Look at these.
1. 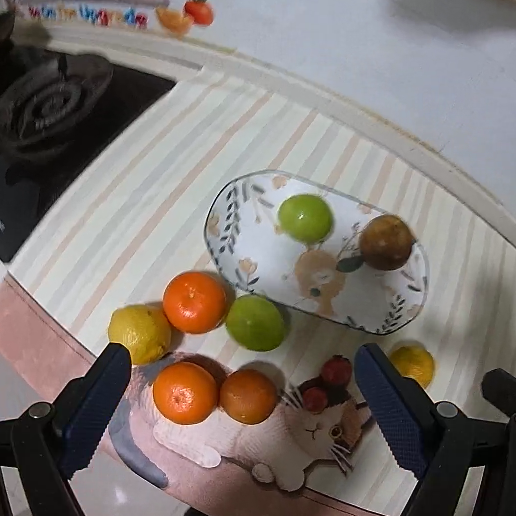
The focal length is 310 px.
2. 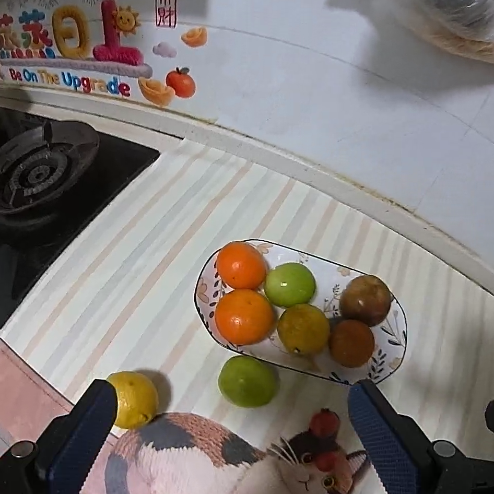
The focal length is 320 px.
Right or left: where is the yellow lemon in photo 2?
left
